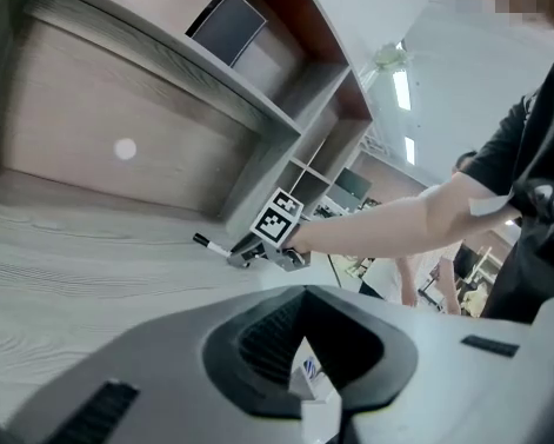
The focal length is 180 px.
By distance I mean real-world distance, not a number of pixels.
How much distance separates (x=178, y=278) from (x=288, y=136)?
0.376m

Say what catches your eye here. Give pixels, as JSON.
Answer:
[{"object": "small white block", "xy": [308, 376]}]

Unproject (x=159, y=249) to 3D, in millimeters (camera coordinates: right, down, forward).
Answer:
(-226, 55, 318)

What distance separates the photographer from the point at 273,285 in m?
0.419

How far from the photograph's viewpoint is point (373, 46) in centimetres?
41.9

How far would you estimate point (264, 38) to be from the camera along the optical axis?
0.910ft

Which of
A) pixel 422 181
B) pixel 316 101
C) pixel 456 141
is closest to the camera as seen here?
pixel 316 101

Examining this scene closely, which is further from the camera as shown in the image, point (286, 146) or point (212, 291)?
point (286, 146)

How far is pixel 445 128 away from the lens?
6.147 feet

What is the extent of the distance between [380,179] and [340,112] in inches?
175.09

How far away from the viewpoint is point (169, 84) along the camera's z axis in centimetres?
26.5

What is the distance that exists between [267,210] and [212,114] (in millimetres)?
254

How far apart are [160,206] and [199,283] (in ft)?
0.775

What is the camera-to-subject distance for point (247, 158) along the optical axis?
1.583 ft

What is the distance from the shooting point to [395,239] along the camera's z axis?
25.5cm

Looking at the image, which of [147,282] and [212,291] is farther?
[212,291]

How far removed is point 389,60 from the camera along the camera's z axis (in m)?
0.367

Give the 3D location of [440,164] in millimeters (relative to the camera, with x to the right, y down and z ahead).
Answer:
(3602, -1211, 2825)
